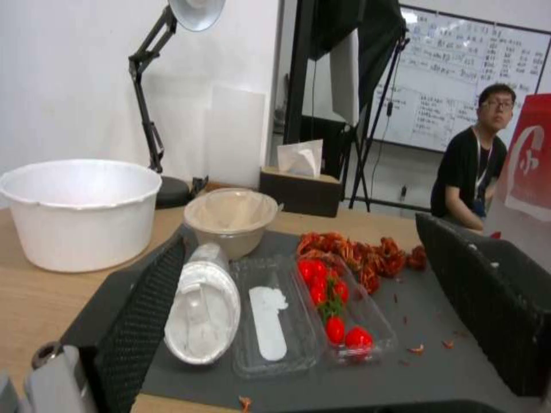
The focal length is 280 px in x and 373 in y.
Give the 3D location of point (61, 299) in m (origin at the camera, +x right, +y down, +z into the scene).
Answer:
(-0.286, 0.091, 0.370)

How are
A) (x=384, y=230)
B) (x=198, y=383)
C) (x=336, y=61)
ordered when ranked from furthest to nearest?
(x=336, y=61) > (x=384, y=230) > (x=198, y=383)

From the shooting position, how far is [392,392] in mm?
312

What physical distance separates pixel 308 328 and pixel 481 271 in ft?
0.98

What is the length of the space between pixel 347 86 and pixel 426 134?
5.345 feet

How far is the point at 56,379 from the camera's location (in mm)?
60

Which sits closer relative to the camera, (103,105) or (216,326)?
(216,326)

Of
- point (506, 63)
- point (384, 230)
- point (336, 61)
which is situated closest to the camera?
point (384, 230)

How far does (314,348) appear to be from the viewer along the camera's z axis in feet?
1.10

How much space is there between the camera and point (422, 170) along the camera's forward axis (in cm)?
280.7

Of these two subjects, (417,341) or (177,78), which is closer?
(417,341)

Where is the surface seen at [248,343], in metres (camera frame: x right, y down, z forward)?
(-0.033, 0.125, 0.345)

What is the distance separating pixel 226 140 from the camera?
0.81m

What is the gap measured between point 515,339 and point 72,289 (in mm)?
475

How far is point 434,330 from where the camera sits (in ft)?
1.37

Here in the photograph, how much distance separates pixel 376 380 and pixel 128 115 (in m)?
0.83

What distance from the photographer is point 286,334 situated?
364mm

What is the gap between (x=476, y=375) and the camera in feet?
1.14

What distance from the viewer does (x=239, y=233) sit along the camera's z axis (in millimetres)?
461

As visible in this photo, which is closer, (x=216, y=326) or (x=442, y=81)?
(x=216, y=326)

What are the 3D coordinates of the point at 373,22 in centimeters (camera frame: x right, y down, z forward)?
(46.1, -65.1, 128.4)

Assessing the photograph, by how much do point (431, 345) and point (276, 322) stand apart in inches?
8.69

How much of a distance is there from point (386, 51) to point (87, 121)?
1.27 meters
